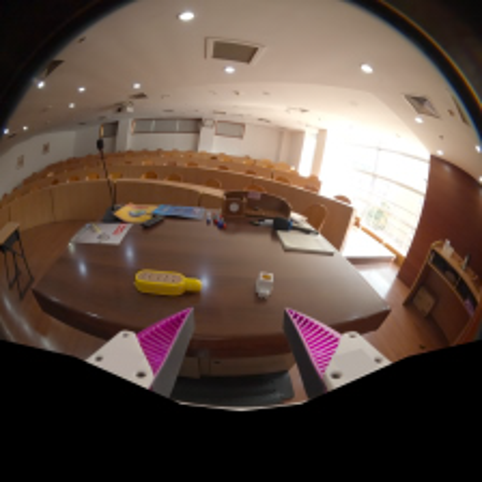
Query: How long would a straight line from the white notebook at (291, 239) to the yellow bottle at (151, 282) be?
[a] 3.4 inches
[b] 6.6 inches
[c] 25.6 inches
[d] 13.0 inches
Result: c
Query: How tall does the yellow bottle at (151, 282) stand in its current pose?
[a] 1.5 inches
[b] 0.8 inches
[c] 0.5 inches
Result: a
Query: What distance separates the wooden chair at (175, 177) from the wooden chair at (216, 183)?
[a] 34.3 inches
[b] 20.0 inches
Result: a
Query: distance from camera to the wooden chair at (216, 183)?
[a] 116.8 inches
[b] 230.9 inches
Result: a
